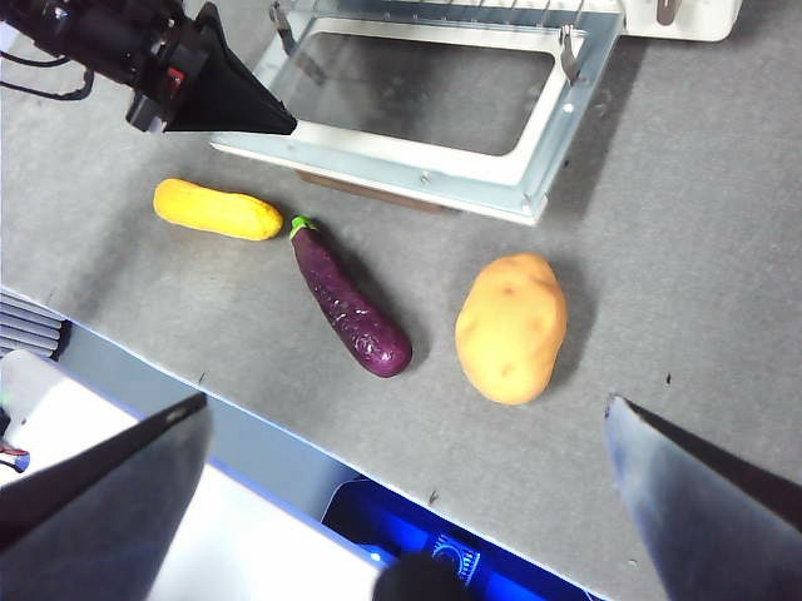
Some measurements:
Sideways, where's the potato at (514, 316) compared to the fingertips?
right by 5.9 centimetres
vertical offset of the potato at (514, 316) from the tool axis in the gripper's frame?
down by 5.3 centimetres
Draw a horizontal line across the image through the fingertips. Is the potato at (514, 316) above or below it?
above
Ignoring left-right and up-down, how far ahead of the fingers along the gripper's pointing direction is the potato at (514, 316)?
18.0 centimetres
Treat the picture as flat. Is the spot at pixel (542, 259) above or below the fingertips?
above
